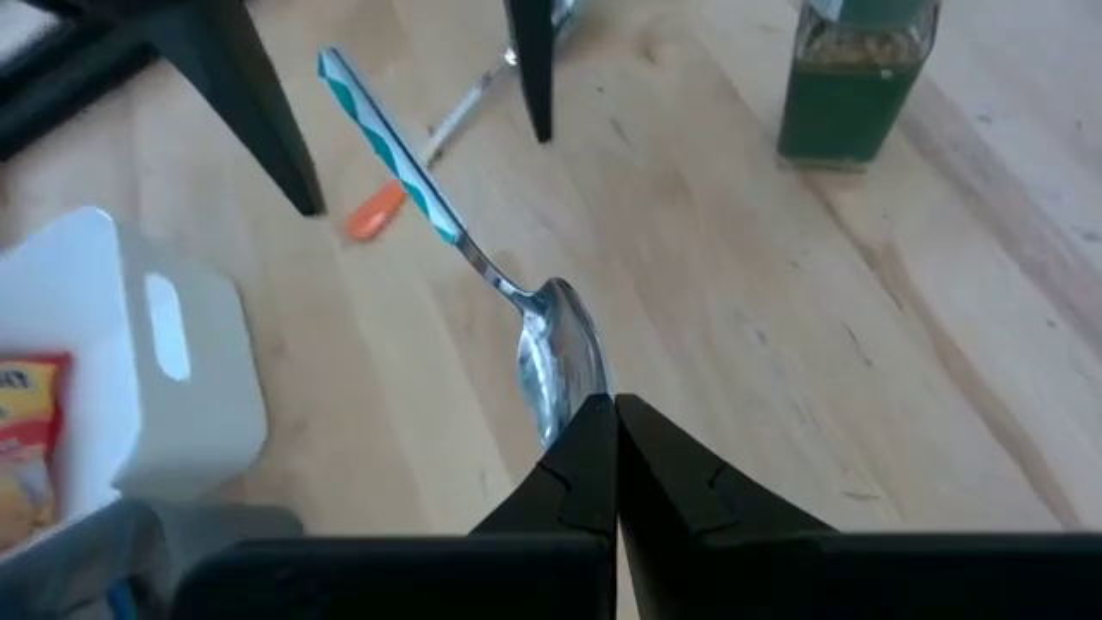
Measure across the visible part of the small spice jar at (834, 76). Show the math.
Real span ≈ 4.2 cm
Edges: (790, 69), (909, 89)
Apparent span = √((909 − 790)² + (89 − 69)²) = 121 px
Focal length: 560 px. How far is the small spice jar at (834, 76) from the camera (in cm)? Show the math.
Depth = focal length × real span / apparent span = 560 × 4.2 / 121 = 19.4 cm
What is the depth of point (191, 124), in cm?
38.4
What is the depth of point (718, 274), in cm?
26.0
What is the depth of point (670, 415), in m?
0.250
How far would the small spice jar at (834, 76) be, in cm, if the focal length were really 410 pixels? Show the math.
Depth = focal length × real span / apparent span = 410 × 4.2 / 121 = 14.2 cm
